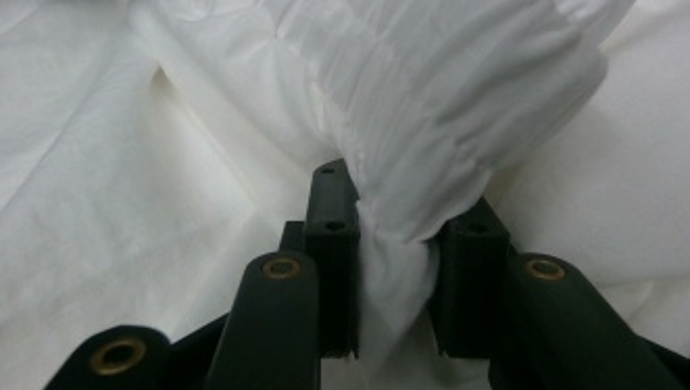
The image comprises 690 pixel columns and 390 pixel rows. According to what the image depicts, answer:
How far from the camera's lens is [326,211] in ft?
0.27

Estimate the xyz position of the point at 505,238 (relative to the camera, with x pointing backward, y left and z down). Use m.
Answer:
(-0.076, -0.027, 0.007)

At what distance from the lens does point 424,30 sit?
8.8cm

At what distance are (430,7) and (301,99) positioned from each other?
44mm

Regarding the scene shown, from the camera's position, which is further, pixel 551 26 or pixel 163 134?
pixel 163 134

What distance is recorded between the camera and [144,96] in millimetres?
150

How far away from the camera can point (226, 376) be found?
0.168 ft

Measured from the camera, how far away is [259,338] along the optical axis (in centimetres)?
5.6

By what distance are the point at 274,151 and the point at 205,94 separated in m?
0.03

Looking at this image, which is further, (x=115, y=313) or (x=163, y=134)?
(x=163, y=134)

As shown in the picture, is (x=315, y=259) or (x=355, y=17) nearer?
(x=315, y=259)

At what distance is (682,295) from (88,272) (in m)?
0.14

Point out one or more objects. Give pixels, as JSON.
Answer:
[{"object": "shirred band", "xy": [442, 63]}]

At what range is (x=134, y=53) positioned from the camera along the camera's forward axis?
0.512ft

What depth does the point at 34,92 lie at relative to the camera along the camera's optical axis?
6.07 inches

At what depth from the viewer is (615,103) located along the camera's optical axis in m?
0.12

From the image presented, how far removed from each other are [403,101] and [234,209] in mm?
70

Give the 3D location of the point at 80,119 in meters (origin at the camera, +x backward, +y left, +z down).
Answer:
(-0.143, 0.085, -0.024)
